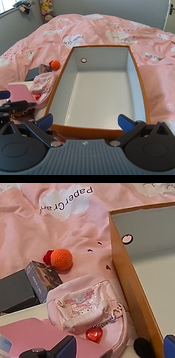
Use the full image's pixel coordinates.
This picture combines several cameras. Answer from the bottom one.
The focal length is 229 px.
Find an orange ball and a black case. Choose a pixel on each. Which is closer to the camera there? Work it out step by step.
Orange ball: at (62, 258), depth ≈ 38.9 cm
Black case: at (15, 292), depth ≈ 33.4 cm
Compare the depths: 33.4 < 38.9
Closer: black case
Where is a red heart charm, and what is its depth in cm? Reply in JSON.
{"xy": [94, 335], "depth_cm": 24.1}
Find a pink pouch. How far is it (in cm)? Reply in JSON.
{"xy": [88, 305], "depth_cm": 26.3}
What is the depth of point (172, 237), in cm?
44.4
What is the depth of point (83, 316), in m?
0.250
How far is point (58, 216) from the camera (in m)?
0.544
